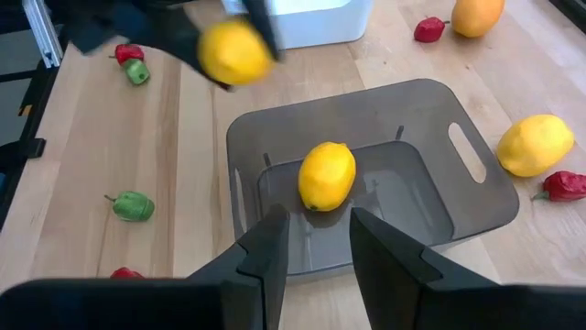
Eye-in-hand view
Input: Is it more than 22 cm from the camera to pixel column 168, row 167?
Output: Yes.
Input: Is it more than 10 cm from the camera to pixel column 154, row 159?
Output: Yes.
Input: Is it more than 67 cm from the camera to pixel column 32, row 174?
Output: No.
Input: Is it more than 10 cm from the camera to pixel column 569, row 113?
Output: Yes.
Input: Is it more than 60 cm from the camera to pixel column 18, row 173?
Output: No.
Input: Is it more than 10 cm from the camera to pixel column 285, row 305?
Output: Yes.
